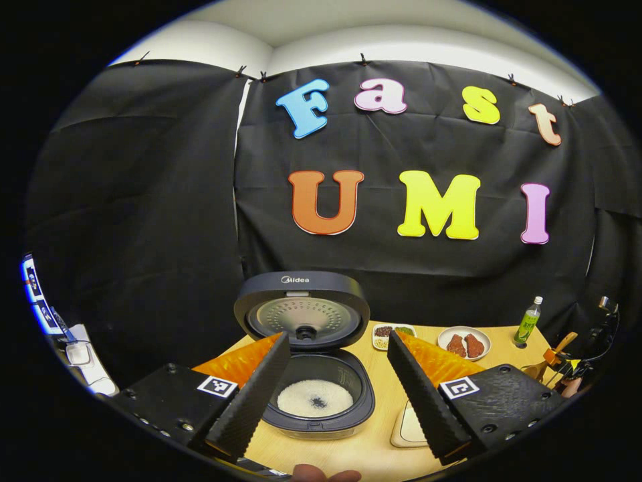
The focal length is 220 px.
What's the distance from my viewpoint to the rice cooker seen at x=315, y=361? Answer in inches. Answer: 15.4 inches
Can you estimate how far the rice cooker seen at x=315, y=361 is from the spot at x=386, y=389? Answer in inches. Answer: 7.9 inches
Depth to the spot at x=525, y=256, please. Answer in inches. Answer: 22.1 inches
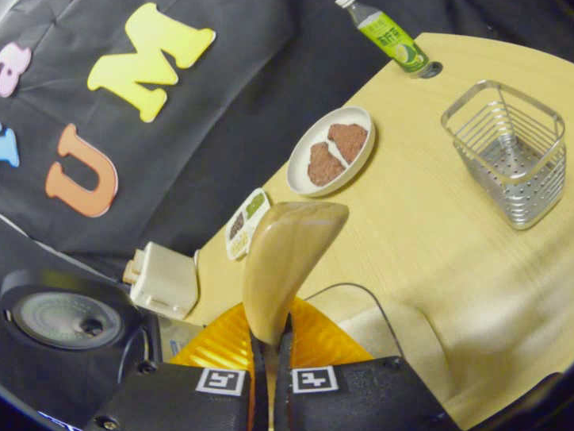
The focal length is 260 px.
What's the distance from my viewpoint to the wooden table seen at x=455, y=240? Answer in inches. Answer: 9.0 inches
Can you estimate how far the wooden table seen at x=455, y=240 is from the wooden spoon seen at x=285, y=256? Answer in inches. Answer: 9.1 inches
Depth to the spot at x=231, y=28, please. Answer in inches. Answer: 18.2 inches
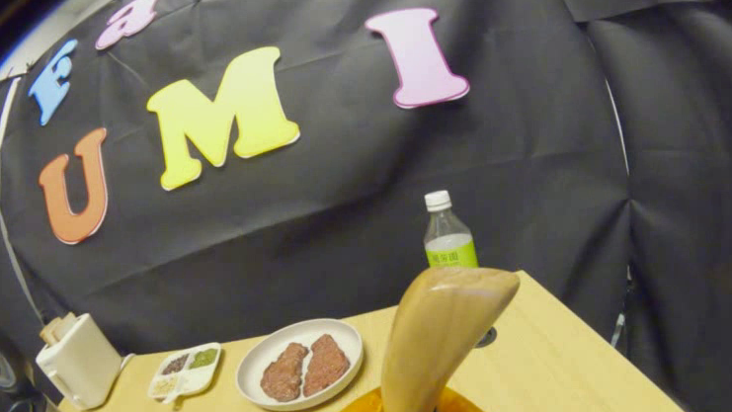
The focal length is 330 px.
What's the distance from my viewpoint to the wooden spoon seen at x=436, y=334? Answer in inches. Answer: 3.2 inches
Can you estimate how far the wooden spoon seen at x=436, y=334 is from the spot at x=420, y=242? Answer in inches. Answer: 22.7 inches
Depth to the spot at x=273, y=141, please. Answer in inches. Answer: 25.2 inches
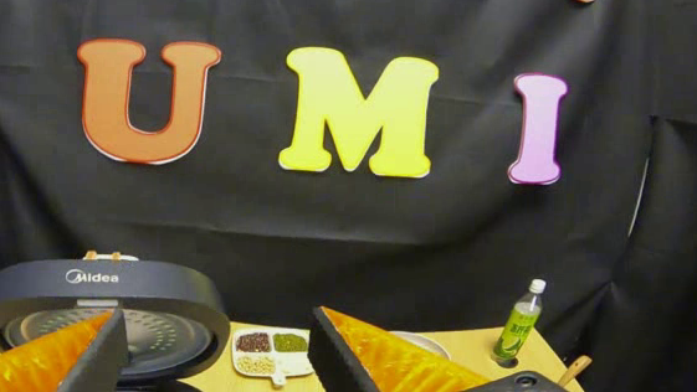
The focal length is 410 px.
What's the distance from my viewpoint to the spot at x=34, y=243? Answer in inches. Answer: 29.0 inches
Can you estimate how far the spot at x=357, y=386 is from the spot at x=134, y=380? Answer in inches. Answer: 14.9 inches
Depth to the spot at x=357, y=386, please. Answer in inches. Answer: 4.2 inches
